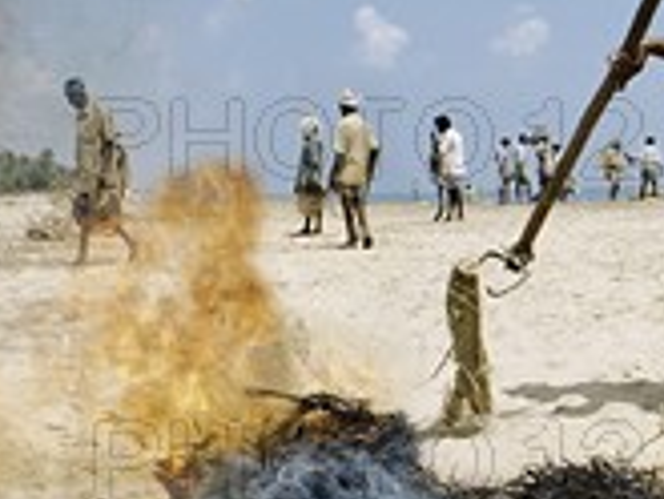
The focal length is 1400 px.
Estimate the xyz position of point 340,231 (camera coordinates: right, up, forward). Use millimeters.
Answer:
(135, 245, 19087)

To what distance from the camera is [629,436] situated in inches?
205

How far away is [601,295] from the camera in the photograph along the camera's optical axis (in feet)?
29.5

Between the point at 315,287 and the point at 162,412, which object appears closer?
the point at 162,412

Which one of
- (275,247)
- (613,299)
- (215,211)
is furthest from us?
(275,247)

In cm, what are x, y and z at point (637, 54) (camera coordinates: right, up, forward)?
(110, 70, 495)

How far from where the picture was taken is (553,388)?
244 inches

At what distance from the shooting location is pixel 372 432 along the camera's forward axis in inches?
183

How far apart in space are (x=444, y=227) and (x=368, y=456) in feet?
53.7

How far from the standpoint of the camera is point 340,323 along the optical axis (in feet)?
29.6

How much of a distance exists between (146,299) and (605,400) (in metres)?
2.43

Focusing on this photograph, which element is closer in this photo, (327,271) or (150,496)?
(150,496)

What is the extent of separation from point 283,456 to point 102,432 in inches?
86.5

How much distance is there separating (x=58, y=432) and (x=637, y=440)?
2.72 m

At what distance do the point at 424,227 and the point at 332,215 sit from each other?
14.0ft

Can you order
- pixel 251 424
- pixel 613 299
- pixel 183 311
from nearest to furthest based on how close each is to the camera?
pixel 251 424, pixel 183 311, pixel 613 299

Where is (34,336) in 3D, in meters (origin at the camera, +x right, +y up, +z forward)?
(-1.80, -0.53, 8.82)

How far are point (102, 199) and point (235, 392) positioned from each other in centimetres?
798

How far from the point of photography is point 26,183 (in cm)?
2612

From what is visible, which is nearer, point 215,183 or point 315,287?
point 215,183

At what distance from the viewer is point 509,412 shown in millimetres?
5767

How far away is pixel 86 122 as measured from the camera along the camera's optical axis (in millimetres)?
13132

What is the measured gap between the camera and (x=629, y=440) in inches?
202
